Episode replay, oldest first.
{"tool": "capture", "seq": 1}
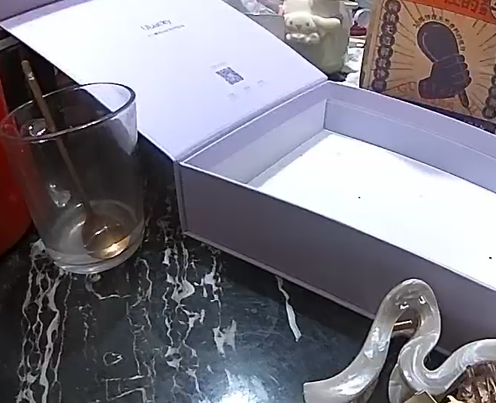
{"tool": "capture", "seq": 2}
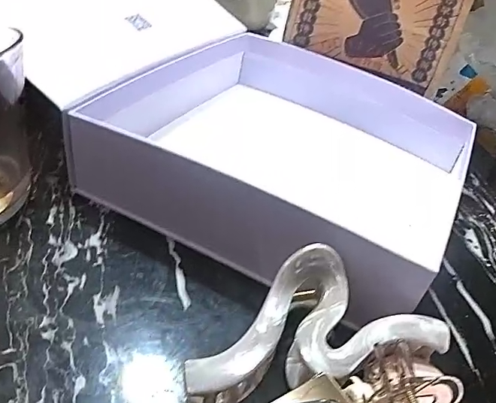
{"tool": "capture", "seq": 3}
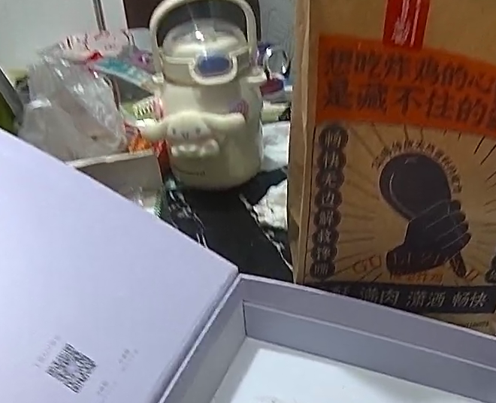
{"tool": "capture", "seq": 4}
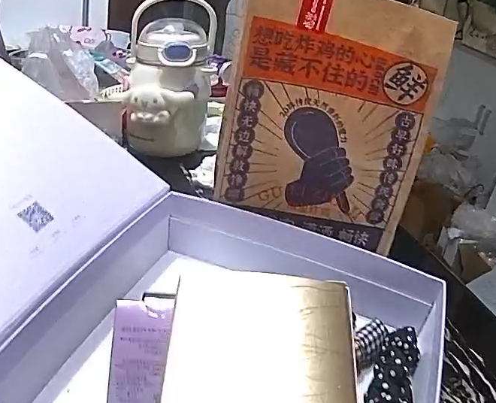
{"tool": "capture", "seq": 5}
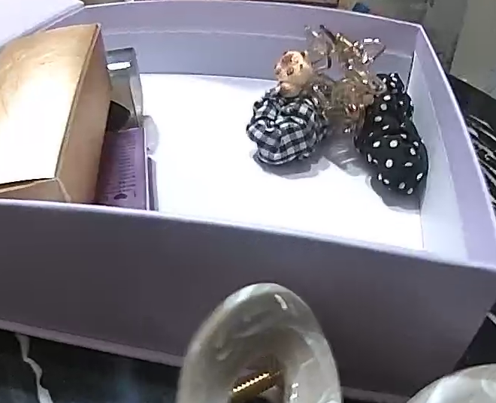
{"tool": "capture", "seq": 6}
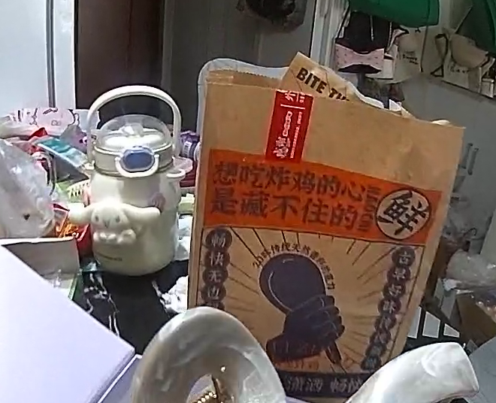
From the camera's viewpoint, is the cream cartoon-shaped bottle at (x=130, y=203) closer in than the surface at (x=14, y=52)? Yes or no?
Yes
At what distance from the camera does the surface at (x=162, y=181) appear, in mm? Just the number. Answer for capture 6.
452
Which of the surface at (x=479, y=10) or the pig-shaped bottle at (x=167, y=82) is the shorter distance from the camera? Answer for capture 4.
pig-shaped bottle at (x=167, y=82)
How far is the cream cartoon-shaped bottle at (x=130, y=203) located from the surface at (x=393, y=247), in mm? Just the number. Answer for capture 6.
261
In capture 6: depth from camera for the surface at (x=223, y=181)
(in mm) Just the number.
253
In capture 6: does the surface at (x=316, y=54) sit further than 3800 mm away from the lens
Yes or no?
No
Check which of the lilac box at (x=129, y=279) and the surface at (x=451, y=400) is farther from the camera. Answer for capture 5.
lilac box at (x=129, y=279)
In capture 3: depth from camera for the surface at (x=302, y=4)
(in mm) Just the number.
203
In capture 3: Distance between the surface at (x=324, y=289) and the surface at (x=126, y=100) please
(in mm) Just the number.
477
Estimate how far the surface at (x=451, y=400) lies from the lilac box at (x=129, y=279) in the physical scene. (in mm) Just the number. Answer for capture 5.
83
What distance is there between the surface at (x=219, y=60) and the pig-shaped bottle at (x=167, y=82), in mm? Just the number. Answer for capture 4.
417
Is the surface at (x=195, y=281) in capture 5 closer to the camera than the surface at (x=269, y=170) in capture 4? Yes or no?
Yes
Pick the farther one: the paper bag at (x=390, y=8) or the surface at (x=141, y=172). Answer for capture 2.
paper bag at (x=390, y=8)
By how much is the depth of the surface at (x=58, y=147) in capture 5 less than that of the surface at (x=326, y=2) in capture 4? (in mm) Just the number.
167
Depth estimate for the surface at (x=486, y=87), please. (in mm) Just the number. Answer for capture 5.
1553
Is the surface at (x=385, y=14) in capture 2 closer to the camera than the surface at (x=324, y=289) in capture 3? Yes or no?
No
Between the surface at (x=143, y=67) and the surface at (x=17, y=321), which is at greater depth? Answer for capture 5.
surface at (x=143, y=67)
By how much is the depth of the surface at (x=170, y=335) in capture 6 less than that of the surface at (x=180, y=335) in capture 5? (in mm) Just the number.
36
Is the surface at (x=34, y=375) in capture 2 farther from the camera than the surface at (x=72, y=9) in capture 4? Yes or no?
No
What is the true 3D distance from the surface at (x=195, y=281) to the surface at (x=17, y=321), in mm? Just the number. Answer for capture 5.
76
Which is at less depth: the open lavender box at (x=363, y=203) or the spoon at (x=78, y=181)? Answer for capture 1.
spoon
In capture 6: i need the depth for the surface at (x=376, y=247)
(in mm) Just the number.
271
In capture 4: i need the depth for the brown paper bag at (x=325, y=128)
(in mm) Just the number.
342
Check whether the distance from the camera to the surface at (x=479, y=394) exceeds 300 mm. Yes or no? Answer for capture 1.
No
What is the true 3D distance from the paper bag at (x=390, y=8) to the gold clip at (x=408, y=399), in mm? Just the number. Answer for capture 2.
349
